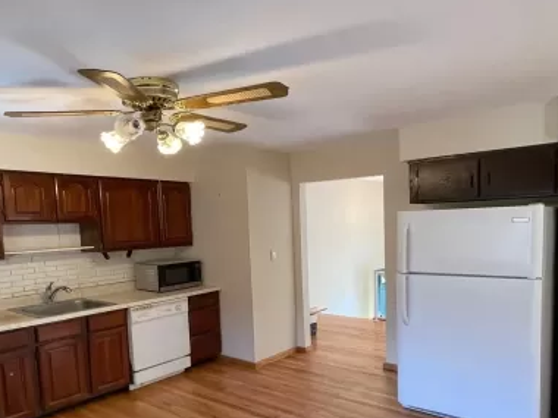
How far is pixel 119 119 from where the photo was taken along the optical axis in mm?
2113

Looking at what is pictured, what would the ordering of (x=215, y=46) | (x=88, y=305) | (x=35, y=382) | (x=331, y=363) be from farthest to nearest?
1. (x=331, y=363)
2. (x=88, y=305)
3. (x=35, y=382)
4. (x=215, y=46)

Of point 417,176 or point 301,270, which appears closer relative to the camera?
point 417,176

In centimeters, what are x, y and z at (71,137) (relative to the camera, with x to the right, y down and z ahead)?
(-174, -60, 358)

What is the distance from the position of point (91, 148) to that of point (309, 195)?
11.3ft

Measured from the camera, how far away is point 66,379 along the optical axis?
330 cm

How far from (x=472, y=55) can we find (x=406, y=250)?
1575mm

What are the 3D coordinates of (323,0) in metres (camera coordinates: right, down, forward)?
(0.13, -0.71, 1.67)

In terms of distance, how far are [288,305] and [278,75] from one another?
3.18m

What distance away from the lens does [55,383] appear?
10.5 ft

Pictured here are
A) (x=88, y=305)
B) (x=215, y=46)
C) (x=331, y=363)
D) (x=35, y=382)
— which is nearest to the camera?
(x=215, y=46)

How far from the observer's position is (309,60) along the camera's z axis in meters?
2.24

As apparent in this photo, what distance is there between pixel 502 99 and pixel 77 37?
269 centimetres

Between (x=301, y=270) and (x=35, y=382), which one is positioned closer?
(x=35, y=382)

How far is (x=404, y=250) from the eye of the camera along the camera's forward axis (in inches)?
140

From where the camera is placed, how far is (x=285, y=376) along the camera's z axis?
4.29 meters

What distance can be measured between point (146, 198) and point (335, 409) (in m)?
2.61

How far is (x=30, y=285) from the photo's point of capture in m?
3.69

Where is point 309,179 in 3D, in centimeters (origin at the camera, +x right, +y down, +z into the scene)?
(28, -29, 500)

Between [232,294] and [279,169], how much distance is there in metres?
1.44

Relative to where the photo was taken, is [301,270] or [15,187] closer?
[15,187]

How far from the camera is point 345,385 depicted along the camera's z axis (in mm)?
4081

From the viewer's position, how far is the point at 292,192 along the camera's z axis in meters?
5.15
